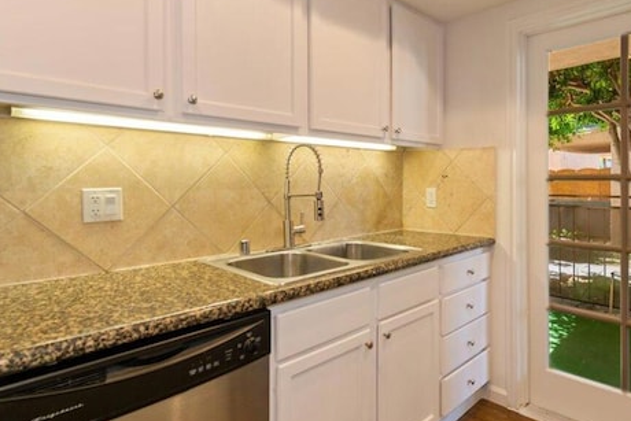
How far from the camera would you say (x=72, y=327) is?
38.3 inches

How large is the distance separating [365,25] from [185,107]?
988mm

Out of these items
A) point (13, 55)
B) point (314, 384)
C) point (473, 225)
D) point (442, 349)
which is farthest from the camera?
point (473, 225)

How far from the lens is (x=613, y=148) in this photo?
177cm

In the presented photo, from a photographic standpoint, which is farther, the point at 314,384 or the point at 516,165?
the point at 516,165

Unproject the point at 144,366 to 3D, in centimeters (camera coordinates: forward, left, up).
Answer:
(101, 39, -36)

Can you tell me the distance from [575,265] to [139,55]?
214cm

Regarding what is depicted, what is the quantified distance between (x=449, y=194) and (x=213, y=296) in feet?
5.25

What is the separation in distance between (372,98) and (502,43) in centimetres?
86

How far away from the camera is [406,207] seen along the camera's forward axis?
99.5 inches

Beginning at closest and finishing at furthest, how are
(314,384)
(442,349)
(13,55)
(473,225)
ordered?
(13,55) < (314,384) < (442,349) < (473,225)

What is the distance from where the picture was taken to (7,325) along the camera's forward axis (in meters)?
1.00

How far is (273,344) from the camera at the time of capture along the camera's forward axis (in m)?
1.24

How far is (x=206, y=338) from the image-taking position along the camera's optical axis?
1.10m

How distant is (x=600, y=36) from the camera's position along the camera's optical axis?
1.76 meters

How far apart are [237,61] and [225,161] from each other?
46cm

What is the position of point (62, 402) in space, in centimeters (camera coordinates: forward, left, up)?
(91, 51, -39)

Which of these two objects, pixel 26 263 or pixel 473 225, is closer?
pixel 26 263

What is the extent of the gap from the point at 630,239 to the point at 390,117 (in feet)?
4.25

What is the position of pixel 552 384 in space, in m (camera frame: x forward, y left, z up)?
(2.03, -1.25, -0.92)

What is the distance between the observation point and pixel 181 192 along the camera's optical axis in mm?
1641

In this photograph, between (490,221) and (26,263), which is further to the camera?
(490,221)

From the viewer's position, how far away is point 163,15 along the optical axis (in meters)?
1.28
